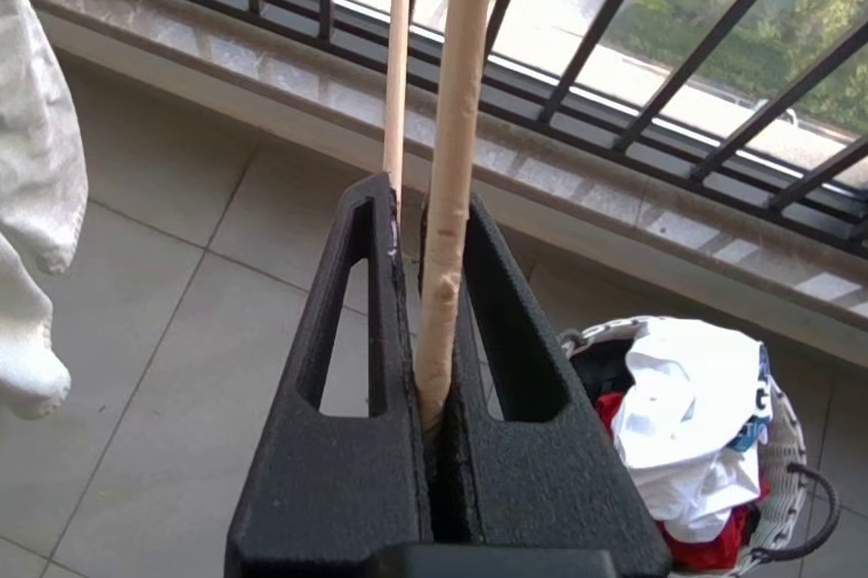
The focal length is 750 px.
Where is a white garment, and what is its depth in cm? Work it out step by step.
Location: (688, 405)
Edge pixels: (686, 320), (686, 540)
Size in the image = 540 - 320 = 220 px
Real size: about 29.5 cm
Depth = focal length * real size / size in the image = 750 * 29.5 / 220 = 100.6 cm
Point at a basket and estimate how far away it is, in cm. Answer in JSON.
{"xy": [789, 473], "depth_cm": 104.1}
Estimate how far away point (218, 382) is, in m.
1.355
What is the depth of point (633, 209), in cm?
120.2
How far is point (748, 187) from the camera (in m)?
1.178
